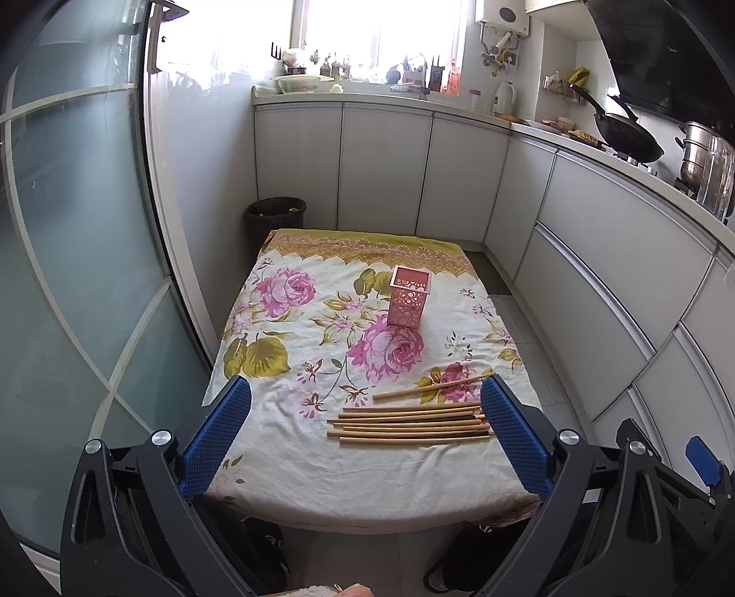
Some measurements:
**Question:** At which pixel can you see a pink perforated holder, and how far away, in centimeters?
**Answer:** (409, 296), 54.4 centimeters

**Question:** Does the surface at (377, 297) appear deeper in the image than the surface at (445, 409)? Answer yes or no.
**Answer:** Yes

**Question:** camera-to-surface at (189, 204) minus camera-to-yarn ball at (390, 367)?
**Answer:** I can't see the yarn ball here.

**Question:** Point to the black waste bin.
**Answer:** (276, 220)

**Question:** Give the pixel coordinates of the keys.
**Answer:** The camera can't see the keys from here.

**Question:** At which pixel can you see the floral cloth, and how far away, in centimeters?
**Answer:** (294, 349), 52.0 centimeters

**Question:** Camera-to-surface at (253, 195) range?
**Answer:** Maybe 119.7 centimeters.

